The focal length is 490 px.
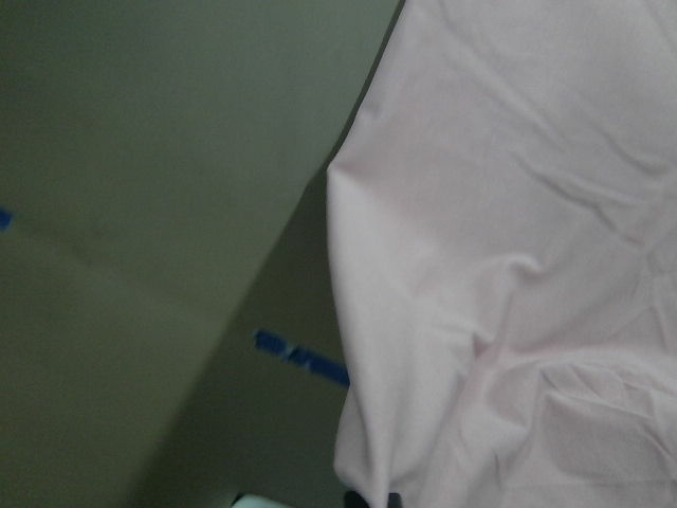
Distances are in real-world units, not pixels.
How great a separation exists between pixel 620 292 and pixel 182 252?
0.264 metres

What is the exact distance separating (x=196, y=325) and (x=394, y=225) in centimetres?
12.6

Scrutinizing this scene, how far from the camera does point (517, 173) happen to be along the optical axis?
0.293 m

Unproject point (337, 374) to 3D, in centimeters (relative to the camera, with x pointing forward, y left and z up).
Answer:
(28.8, 0.1, -6.9)

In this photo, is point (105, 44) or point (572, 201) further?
point (572, 201)

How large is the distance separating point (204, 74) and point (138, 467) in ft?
0.736

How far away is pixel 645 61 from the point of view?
30.0 cm

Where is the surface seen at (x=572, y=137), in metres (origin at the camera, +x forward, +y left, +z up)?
(0.296, -0.141, 0.072)

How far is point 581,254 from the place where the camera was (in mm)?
300

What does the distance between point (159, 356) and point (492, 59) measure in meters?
0.257

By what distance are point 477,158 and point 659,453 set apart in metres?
0.216

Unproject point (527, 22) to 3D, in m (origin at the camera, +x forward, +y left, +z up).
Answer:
(0.291, -0.112, 0.139)

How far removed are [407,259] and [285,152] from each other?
3.65 inches

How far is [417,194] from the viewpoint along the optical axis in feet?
0.939

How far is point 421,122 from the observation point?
0.285 m

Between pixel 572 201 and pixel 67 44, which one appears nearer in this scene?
pixel 67 44

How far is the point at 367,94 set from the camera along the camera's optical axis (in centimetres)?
28.2

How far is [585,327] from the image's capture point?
0.302 metres

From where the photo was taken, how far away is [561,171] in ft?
0.972

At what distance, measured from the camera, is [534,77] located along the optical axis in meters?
0.292
